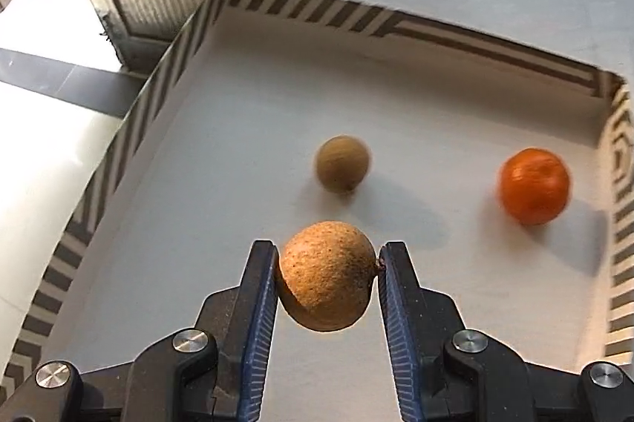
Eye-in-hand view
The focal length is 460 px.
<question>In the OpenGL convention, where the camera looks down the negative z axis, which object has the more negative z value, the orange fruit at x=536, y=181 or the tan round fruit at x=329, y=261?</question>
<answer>the orange fruit</answer>
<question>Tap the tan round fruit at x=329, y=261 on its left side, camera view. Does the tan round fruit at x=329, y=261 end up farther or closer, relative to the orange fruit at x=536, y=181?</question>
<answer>closer</answer>
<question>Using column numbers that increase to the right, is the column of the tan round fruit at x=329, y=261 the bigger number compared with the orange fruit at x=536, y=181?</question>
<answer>no</answer>
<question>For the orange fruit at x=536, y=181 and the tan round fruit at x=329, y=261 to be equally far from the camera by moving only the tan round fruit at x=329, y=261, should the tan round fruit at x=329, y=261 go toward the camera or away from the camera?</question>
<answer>away from the camera</answer>
